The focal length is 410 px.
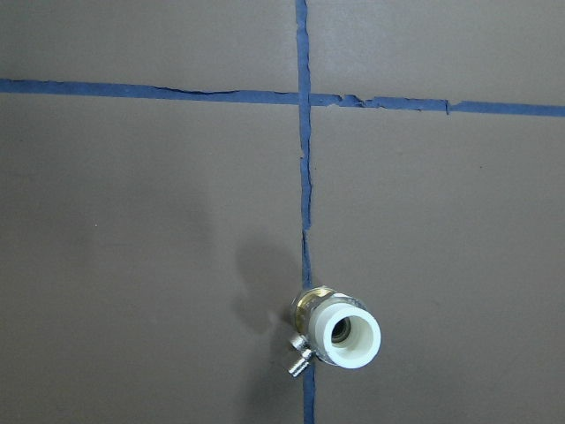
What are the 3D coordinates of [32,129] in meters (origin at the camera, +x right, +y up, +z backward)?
(-0.179, 0.061, -0.292)

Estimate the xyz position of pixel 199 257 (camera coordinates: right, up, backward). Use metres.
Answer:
(-0.062, -0.032, -0.306)

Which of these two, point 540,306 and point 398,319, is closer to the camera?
point 398,319

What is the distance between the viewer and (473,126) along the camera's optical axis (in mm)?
353

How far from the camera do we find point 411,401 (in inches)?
12.80

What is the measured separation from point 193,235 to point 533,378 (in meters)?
0.31

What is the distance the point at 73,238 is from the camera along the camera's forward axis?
29.2 centimetres

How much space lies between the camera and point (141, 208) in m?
0.30

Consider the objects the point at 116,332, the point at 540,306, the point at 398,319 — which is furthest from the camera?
the point at 540,306

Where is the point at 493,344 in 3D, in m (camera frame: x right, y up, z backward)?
(0.176, -0.109, -0.341)

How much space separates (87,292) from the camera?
0.29m

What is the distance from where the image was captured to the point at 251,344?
307 millimetres

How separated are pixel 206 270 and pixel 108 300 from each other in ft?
0.23

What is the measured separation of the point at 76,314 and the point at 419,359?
26.2 centimetres

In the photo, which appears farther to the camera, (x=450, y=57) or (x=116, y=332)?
(x=450, y=57)

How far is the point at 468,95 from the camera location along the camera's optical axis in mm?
354

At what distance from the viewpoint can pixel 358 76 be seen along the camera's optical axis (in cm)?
33.8

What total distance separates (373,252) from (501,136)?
0.16 metres

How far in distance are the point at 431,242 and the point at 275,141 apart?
0.498ft

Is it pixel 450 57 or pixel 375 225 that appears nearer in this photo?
pixel 375 225

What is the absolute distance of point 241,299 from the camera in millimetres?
309

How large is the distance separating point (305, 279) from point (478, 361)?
0.16m

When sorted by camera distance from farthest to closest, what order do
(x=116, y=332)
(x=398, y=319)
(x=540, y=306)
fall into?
1. (x=540, y=306)
2. (x=398, y=319)
3. (x=116, y=332)
